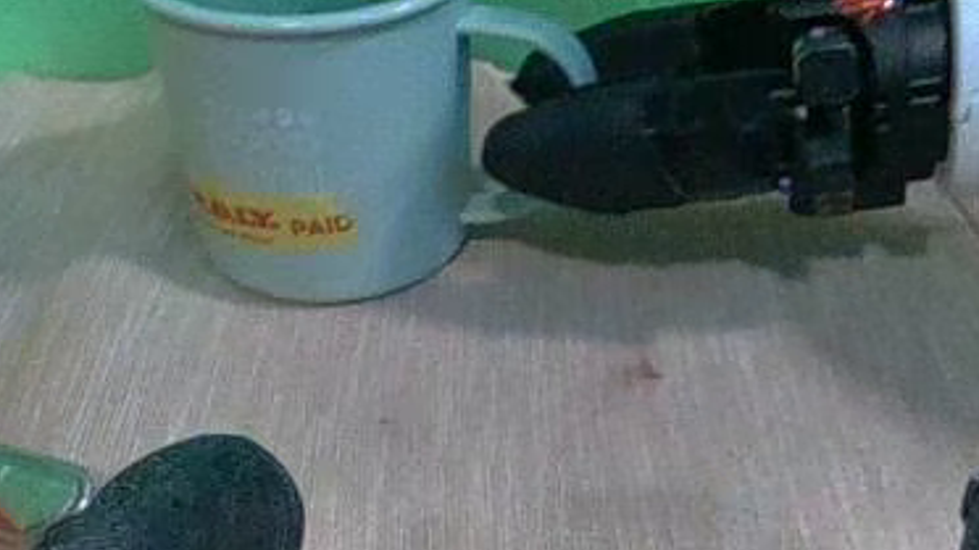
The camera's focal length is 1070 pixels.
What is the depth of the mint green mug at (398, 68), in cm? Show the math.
Physical size ≈ 9.2 cm
Edge pixels: (173, 134), (555, 23)
Size in pixels = √((555 - 173)² + (134 - 23)²) = 398 px
Depth = focal length · physical size / size in pixels = 1070 · 9.2 / 398 = 24.7 cm
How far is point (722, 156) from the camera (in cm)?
23.9
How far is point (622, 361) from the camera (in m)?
0.262
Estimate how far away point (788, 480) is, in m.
0.235
